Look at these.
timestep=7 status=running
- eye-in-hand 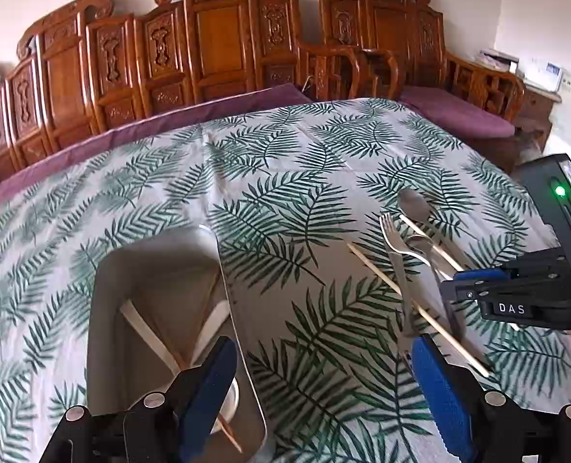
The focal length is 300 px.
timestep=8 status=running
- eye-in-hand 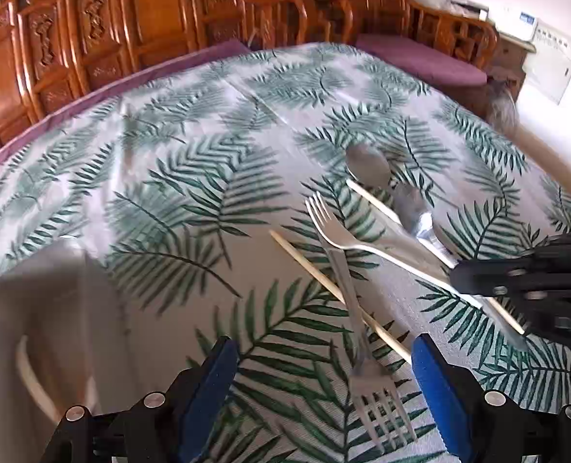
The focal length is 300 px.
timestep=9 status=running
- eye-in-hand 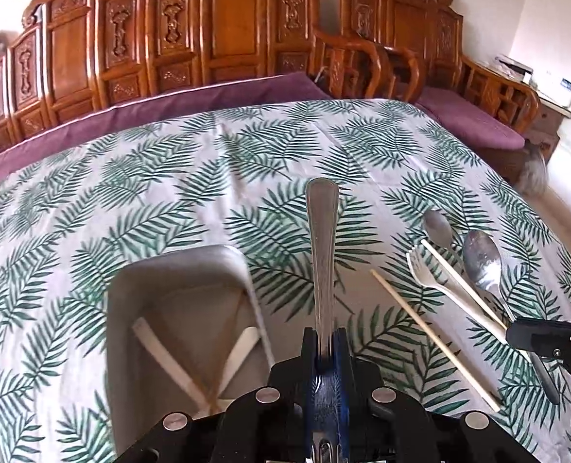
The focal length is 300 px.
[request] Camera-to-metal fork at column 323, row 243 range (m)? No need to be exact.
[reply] 0.15 m
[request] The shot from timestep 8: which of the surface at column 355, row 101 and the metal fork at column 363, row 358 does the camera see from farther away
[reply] the surface at column 355, row 101
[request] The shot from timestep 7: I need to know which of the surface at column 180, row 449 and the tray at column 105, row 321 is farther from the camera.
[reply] the tray at column 105, row 321
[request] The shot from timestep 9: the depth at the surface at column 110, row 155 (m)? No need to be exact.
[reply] 0.48 m
